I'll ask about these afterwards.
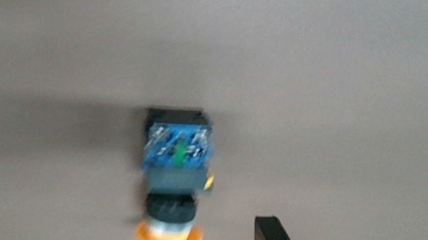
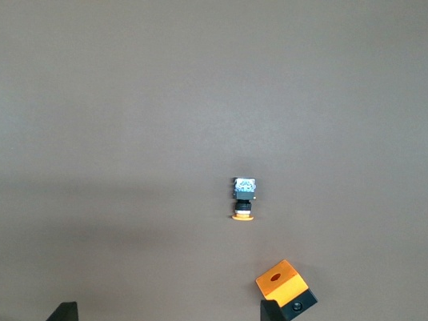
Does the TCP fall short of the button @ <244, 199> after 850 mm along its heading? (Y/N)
N.
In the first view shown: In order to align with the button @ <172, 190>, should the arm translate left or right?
Right.
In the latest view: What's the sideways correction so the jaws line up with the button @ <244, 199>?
112 mm right.
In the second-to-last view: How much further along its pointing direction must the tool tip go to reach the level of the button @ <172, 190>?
~79 mm.
